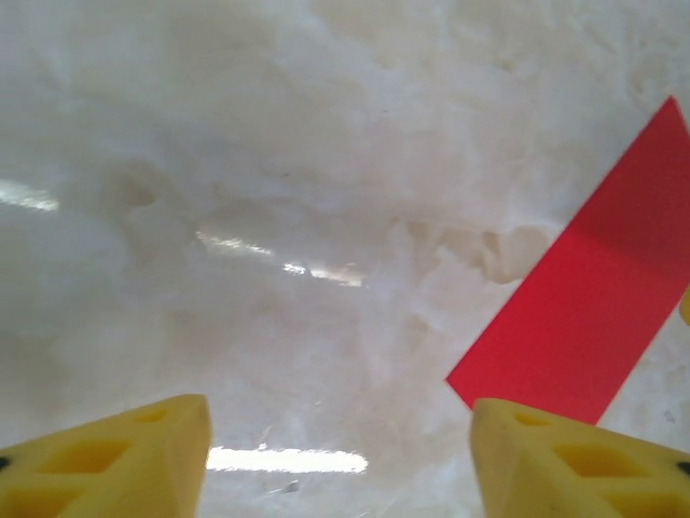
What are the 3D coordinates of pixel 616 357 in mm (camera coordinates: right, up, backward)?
(145, -49, -218)

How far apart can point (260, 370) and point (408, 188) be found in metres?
0.082

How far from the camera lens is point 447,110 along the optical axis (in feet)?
0.517

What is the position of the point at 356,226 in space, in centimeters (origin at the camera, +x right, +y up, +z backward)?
(0.6, 1.3, -14.7)

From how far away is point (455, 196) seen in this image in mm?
163

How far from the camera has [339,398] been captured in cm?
15.2

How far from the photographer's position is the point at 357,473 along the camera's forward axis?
0.159m

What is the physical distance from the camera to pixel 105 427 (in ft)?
0.245

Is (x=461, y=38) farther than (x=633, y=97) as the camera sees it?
No

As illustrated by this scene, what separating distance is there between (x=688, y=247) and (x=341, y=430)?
222 mm

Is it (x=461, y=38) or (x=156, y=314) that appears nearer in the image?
(x=156, y=314)

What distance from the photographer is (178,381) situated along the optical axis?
12.8 cm

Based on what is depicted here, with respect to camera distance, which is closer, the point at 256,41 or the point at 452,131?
the point at 256,41

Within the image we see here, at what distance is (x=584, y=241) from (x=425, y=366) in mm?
101

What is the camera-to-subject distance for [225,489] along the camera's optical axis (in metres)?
0.138

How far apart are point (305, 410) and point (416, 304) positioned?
56 mm

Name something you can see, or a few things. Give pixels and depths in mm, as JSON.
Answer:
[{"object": "paper", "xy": [588, 313], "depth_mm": 205}]

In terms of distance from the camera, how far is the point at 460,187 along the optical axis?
0.164 meters
